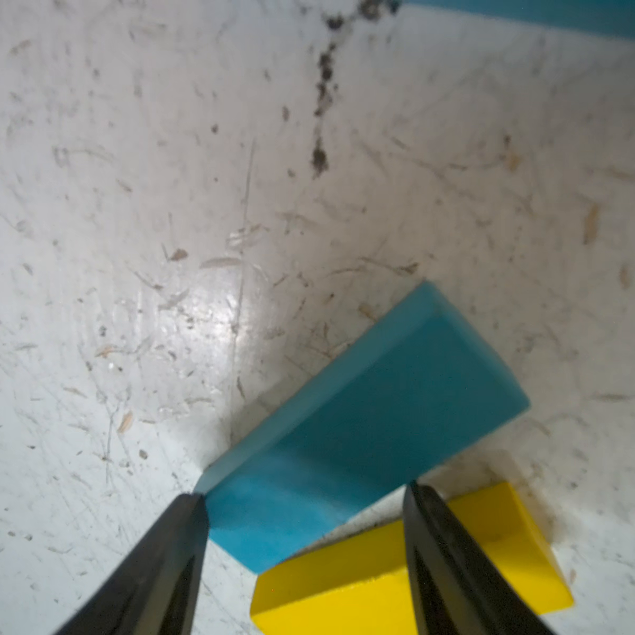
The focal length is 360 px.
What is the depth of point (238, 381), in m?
0.094
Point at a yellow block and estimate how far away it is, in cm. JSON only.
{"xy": [339, 589], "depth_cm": 10.7}
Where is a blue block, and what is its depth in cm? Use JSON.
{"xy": [325, 459], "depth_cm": 9.0}
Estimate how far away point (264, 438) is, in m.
0.092
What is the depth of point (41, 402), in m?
0.104
